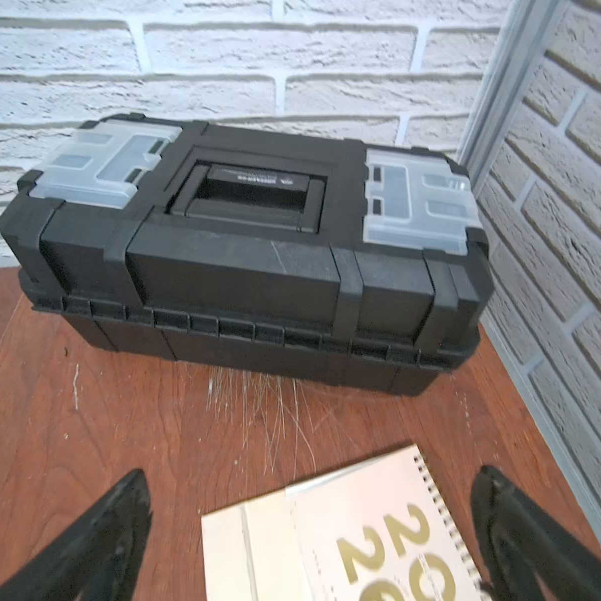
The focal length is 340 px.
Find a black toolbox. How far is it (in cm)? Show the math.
Position in the image: (245, 249)
Edges: (6, 209), (492, 284)
Size in the image = √((492 - 6)² + (284 - 209)²) = 492 px
Physical size ≈ 38.3 cm
Depth = focal length × physical size / size in the image = 340 × 38.3 / 492 = 26.5 cm
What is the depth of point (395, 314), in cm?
26.9
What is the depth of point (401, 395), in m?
0.379
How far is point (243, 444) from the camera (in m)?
0.337
